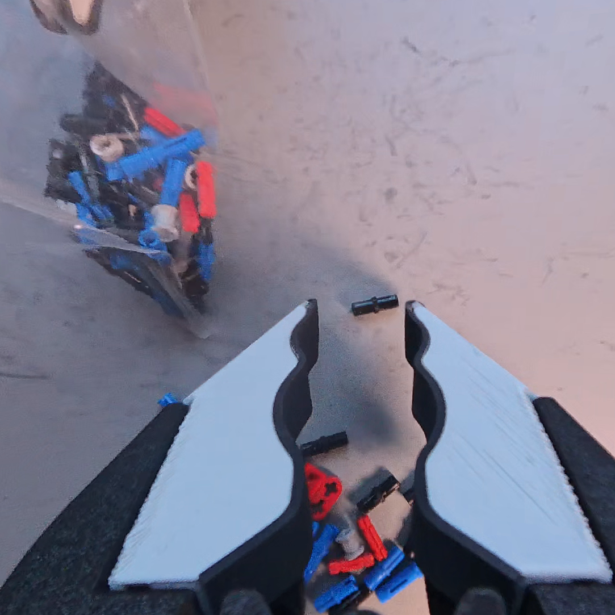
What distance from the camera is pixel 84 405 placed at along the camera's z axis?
0.533 feet

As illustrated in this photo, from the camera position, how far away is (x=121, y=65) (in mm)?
155

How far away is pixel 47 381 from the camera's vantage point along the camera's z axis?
16.5 cm

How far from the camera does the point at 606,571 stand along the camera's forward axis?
55 millimetres

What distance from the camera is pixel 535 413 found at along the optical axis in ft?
0.28

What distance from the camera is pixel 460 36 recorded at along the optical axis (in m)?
0.17

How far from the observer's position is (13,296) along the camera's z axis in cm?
17.0

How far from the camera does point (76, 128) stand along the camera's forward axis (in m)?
0.15
